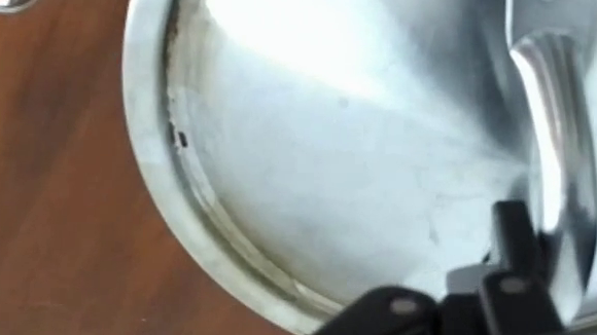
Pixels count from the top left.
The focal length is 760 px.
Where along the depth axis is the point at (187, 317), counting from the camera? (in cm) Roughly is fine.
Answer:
24 cm
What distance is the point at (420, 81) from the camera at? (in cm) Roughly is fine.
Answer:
18 cm
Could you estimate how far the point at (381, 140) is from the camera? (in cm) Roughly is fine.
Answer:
19 cm
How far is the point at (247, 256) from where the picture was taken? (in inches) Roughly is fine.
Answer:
8 in
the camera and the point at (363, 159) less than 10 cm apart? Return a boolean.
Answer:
false
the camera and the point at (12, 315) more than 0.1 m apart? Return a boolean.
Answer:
true
